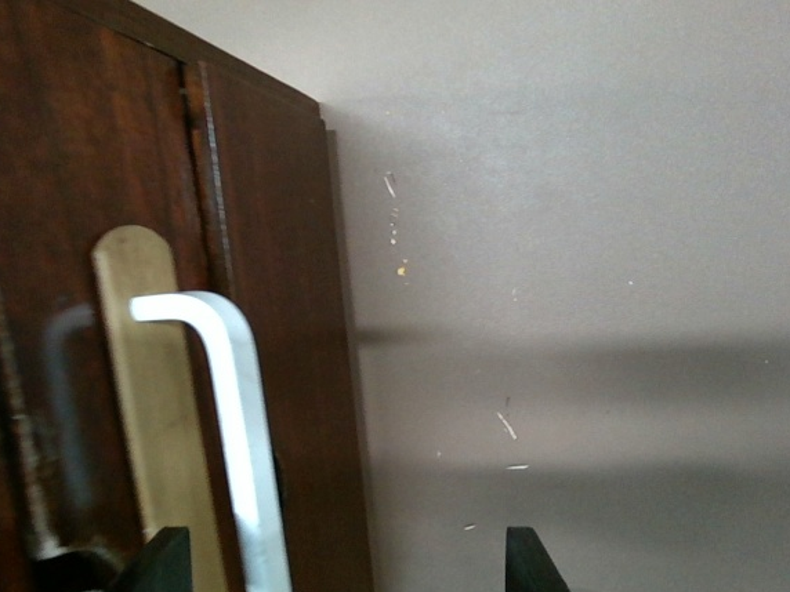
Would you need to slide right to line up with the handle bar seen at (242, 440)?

No.

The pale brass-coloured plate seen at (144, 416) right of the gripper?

No.

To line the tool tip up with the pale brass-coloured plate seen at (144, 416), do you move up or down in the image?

It's up.

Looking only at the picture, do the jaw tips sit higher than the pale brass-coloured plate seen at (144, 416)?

No.

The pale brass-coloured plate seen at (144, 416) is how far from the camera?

Around 15.6 centimeters.

